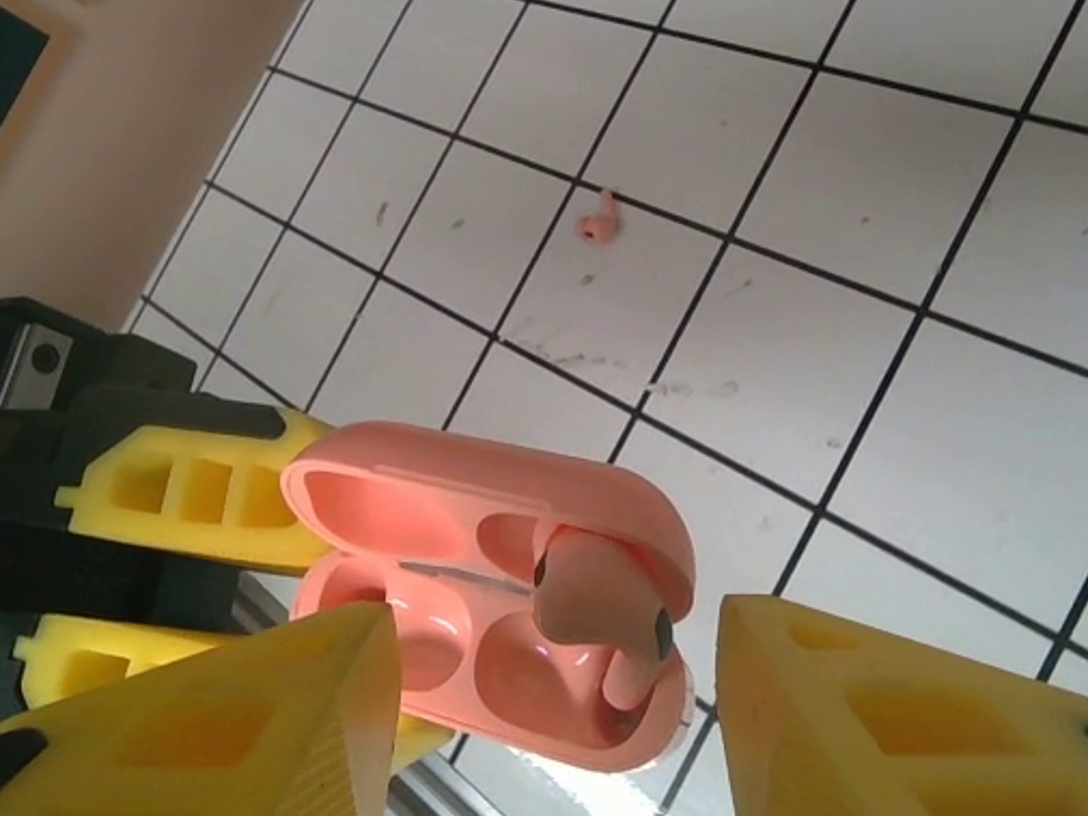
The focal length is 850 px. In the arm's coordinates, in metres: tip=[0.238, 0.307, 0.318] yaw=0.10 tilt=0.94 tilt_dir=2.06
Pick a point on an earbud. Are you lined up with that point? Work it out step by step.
Earbud: pixel (593, 593)
Where the gripper would land, going straight down: (625, 644)
Gap right in the image ≈ -0.003 m
Gap up in the image ≈ 0.006 m
Image right, in the arm's axes = (cos(yaw), sin(yaw)) = (cos(0.10), sin(0.10)) = (0.995, 0.100)
Image up, in the arm's axes = (-sin(yaw), cos(yaw)) = (-0.100, 0.995)
Move = gap right × image right + gap up × image up = -0.003 × (0.995, 0.100) + 0.006 × (-0.100, 0.995) = (-0.004, 0.006) m
Goal = tip + move = (0.238, 0.307) + (-0.004, 0.006) = (0.234, 0.313) m
Distance to move = √((-0.004)² + 0.006²) = 0.007 m
Lined up (within 0.02 m)? 0.007 < 0.02, so yes
